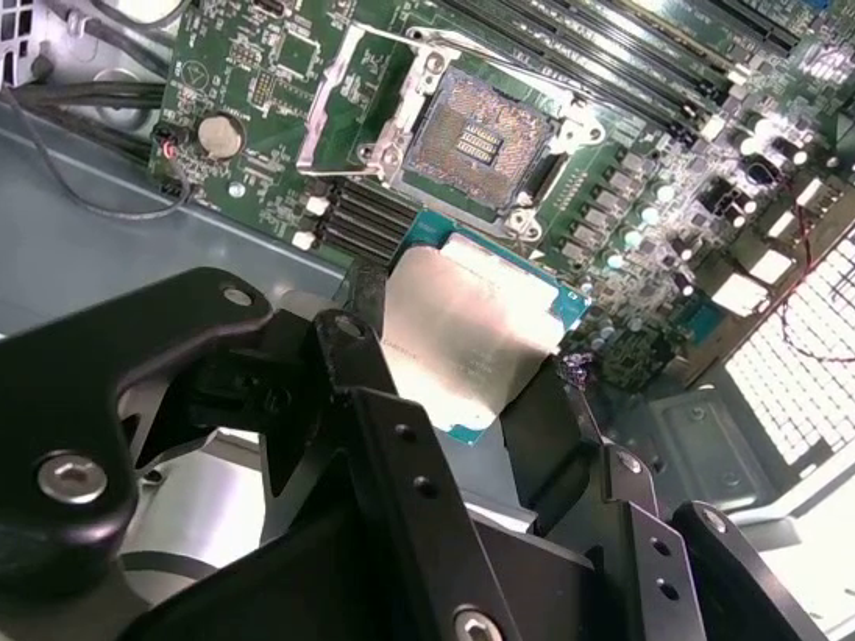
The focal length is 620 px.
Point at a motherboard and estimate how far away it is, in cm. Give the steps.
Pixel: (615, 141)
Endpoints: (194, 194), (840, 194)
Size in the image = 840 - 194 = 646 px
Actual size ≈ 31.5 cm
Distance = focal length · actual size / size in the image = 620 · 31.5 / 646 = 30.2 cm
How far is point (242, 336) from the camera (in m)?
0.098
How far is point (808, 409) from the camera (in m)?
0.264
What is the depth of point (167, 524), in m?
0.384
